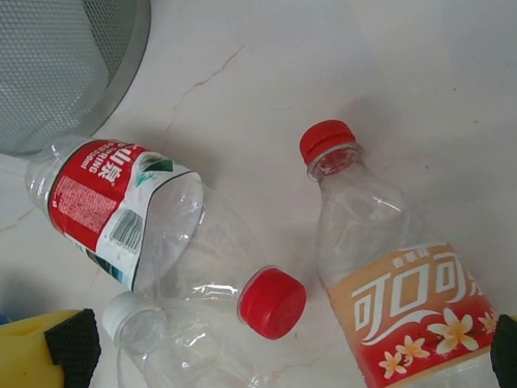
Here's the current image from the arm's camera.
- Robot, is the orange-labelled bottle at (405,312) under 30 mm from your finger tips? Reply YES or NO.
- NO
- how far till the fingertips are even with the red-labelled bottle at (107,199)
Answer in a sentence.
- The forward distance from the fingertips along the gripper's axis to the red-labelled bottle at (107,199) is 159 mm.
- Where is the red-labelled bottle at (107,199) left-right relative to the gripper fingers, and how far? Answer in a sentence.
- The lateral move that lines the hand up with the red-labelled bottle at (107,199) is 121 mm to the left.
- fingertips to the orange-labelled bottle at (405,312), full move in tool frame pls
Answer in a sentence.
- The hand-frame displacement from the fingertips to the orange-labelled bottle at (405,312) is 41 mm to the right, 36 mm down and 44 mm forward.
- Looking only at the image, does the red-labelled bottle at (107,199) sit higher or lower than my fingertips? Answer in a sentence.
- In the image, the red-labelled bottle at (107,199) appears higher than the fingertips.
